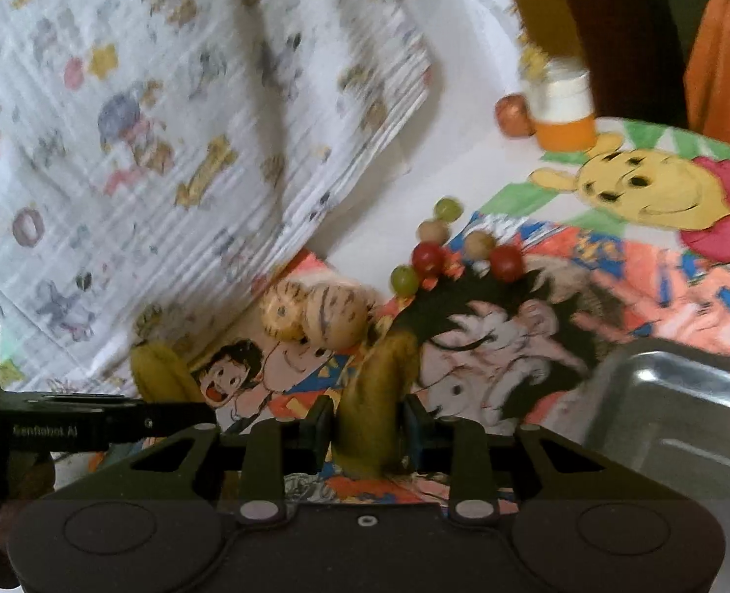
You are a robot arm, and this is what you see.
In this picture, how far from the camera is the metal tray at (678, 410)? Report lengths in inches. Roughly is fine.
=> Approx. 5in.
What's the depth of the reddish fruit at (513, 117) in this frame? Report lengths in inches. Roughly is fine.
=> Approx. 16in.
Which one is more distant from the lens: the spot at (605, 410) or the printed white cloth at (167, 149)?
=> The printed white cloth at (167, 149).
How far is the spot at (504, 147) from me, looking through this camera? Report lengths in inches. Roughly is fine.
=> Approx. 17in.
